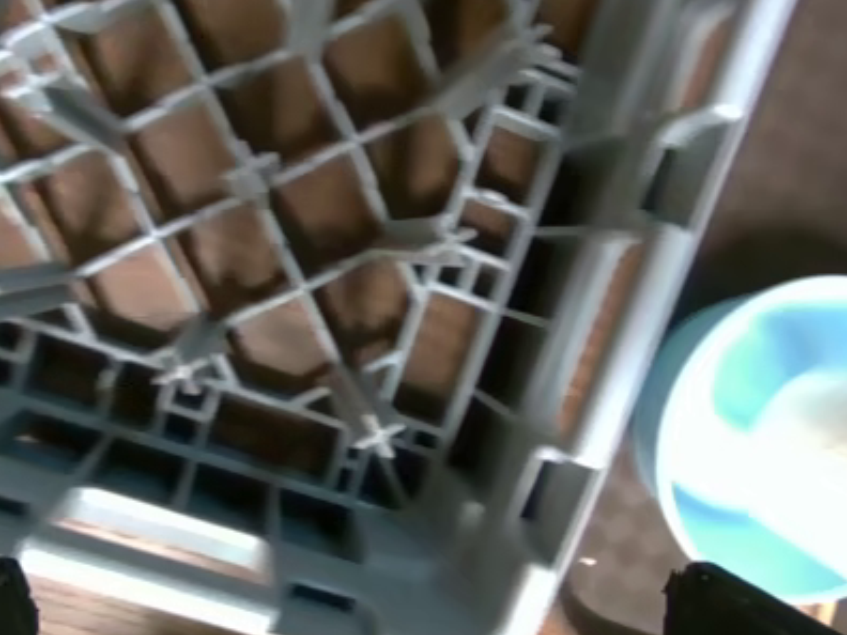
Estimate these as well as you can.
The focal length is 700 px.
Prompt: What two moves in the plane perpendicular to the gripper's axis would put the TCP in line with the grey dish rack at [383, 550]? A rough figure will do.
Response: 14 millimeters to the right and 89 millimeters down.

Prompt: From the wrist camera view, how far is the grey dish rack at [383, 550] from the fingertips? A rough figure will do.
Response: 142 millimeters.

